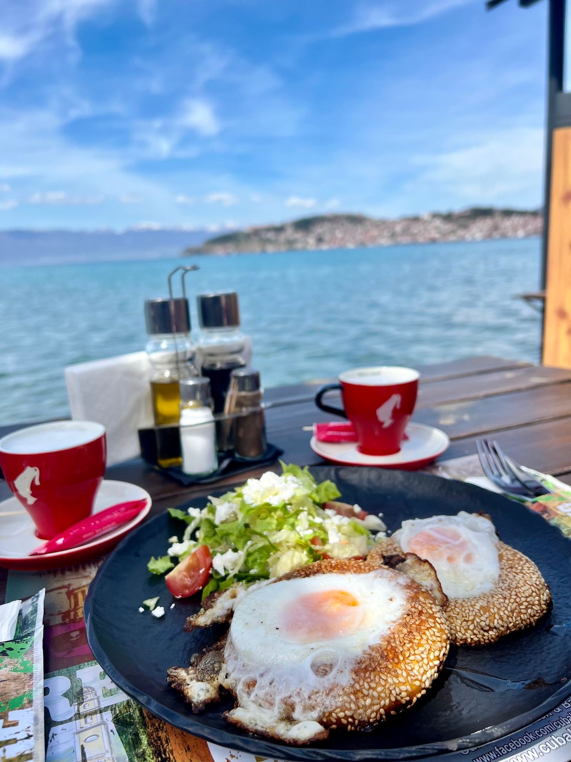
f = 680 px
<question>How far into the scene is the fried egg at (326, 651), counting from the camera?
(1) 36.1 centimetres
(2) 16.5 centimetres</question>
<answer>(1)</answer>
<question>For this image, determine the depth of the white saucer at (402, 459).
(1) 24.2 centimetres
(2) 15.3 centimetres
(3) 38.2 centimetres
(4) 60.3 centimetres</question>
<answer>(4)</answer>
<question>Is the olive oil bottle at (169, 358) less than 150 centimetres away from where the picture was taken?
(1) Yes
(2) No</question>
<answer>(1)</answer>
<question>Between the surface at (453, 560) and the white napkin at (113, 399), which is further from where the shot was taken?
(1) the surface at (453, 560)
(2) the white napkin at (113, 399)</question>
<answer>(2)</answer>
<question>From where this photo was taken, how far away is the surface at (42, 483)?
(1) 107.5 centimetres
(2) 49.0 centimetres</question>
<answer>(2)</answer>
